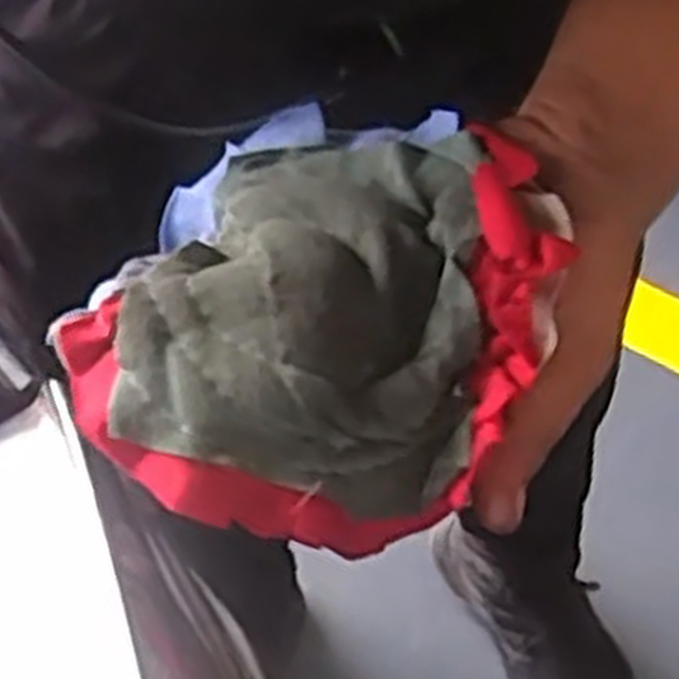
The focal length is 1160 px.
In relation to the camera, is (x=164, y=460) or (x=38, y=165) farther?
(x=38, y=165)

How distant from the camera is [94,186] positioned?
1.845 ft

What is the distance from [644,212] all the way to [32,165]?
12.23 inches

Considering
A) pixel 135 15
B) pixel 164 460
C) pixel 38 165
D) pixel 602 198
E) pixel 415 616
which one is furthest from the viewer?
pixel 415 616

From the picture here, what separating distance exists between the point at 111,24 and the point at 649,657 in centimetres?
105.6

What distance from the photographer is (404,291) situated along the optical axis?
377 mm

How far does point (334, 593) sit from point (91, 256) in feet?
2.232

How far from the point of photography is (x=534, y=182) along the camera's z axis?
1.253 ft

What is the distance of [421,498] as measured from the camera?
1.165 ft

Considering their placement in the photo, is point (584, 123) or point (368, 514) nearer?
point (368, 514)

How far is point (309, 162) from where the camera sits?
16.61 inches

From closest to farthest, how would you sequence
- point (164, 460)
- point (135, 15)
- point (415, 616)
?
point (164, 460) < point (135, 15) < point (415, 616)

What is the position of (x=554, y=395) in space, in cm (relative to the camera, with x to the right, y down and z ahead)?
(6.4, 1.6, 35.7)

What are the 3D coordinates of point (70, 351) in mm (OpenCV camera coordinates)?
(-84, 4, 358)

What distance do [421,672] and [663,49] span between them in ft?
2.932

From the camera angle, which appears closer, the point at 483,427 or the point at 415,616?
the point at 483,427

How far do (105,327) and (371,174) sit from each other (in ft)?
0.371

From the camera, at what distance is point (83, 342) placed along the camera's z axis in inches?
14.14

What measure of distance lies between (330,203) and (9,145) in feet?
0.795

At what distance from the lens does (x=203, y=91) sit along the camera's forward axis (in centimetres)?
51.2

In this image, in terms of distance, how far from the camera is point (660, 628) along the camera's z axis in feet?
4.432

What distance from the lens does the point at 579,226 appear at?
0.369 m

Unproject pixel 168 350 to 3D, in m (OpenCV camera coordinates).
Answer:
(-0.052, 0.003, 0.348)
